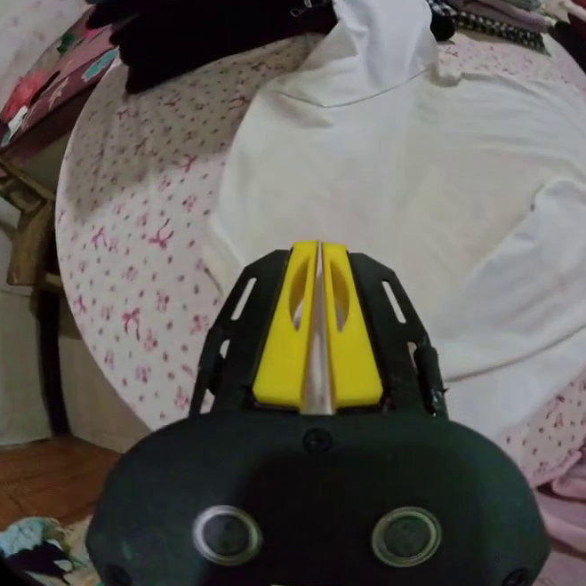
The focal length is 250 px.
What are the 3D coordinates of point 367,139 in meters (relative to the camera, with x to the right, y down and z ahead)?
(0.081, -0.168, 0.232)

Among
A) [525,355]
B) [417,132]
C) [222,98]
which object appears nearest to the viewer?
[525,355]

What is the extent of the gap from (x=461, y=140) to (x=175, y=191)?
0.349 meters

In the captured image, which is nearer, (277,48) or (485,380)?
(485,380)

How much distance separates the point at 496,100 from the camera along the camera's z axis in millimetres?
216

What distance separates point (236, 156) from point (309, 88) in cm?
14.0

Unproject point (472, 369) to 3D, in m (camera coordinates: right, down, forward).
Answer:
(0.151, 0.073, 0.178)

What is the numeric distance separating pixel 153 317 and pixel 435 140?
1.201 feet

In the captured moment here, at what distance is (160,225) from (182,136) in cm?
12.8

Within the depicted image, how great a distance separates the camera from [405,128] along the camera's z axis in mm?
229

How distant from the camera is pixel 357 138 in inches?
9.23

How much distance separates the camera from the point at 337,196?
22.5 cm

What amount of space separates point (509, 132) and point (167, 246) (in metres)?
0.457

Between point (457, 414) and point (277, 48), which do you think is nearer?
point (457, 414)

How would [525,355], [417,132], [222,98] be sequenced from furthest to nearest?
1. [222,98]
2. [417,132]
3. [525,355]

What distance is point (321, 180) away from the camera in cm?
23.1

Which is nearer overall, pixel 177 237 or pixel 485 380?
pixel 485 380

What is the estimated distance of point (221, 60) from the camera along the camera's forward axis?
28.7 cm

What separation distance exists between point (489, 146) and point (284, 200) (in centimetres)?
26.6

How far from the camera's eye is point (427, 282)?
20.1 centimetres

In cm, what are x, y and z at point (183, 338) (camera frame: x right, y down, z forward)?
(-10.5, 4.6, 23.0)

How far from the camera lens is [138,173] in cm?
27.0

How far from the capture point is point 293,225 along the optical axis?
0.735ft
